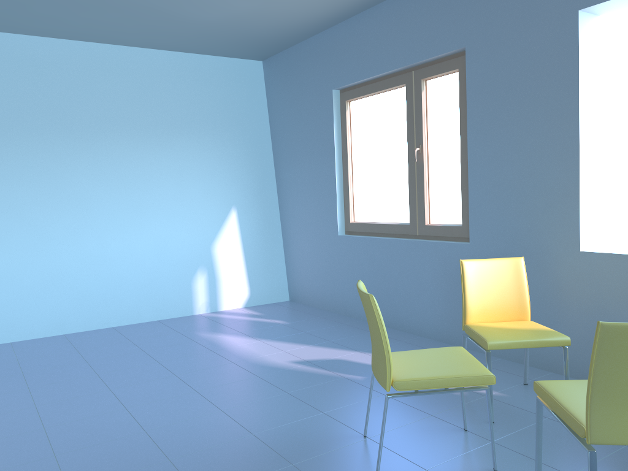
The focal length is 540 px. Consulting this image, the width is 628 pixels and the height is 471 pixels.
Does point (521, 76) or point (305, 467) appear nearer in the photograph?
point (305, 467)

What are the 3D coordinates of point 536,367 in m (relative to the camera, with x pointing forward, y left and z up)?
(3.21, -1.32, -0.78)

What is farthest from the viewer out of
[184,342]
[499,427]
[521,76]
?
[184,342]

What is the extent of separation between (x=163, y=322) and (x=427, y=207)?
2.53 m

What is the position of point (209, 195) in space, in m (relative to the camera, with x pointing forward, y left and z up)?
(5.25, 1.01, 0.38)

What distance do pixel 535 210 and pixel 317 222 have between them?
2291 millimetres

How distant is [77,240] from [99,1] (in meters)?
1.91

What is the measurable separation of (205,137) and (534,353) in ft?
11.6

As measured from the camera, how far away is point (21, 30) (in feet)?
14.4

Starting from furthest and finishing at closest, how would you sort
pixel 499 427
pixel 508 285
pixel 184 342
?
pixel 184 342 → pixel 508 285 → pixel 499 427

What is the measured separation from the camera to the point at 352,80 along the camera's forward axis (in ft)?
14.6

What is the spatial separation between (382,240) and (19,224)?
9.55 ft

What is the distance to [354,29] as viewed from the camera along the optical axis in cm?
439

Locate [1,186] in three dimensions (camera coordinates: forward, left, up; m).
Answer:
(4.31, 2.48, 0.39)

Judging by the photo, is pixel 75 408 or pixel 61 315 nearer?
pixel 75 408

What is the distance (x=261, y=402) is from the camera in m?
2.86

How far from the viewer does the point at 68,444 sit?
2456 mm

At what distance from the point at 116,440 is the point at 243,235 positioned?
3.08m

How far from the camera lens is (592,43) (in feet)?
9.57

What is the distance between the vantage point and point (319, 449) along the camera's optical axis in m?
2.30

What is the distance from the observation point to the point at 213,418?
2.68 meters

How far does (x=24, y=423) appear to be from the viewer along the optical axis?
2.72 metres

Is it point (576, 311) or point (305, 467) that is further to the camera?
point (576, 311)
